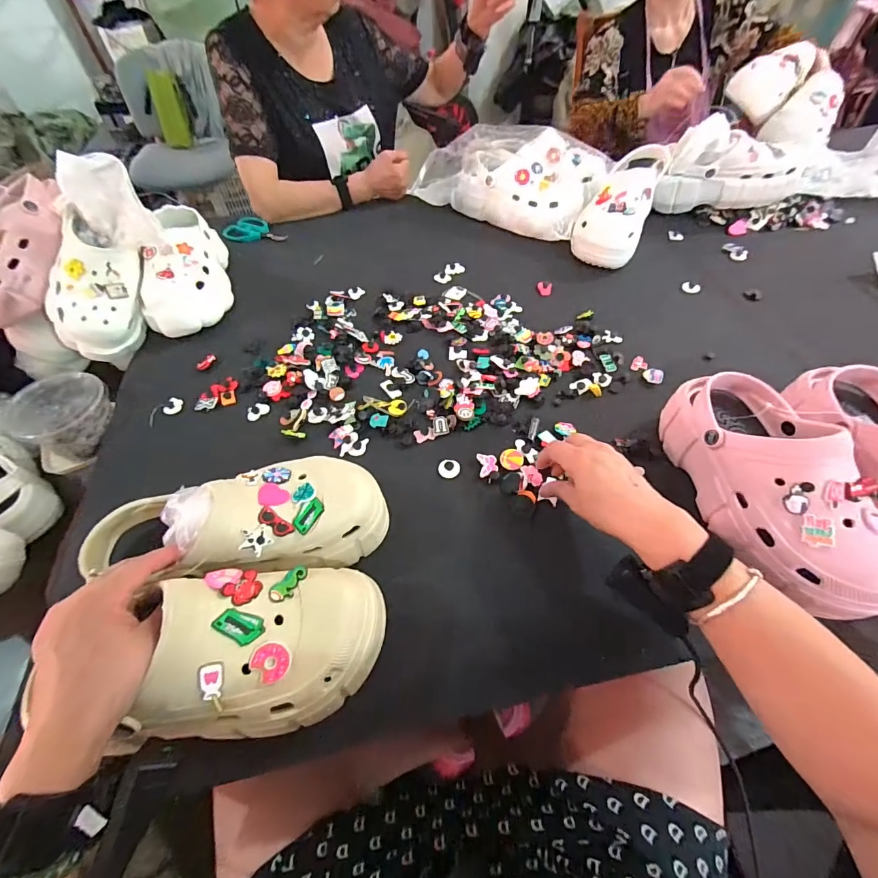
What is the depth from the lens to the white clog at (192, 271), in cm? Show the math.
Edges: (183, 204), (183, 337)
Real size across the view ~ 22.1 cm
Size in pixels = 337 - 204 = 133 px
Focal length ~ 410 px
Depth = focal length * real size / size in pixels = 410 * 22.1 / 133 = 68.1 cm
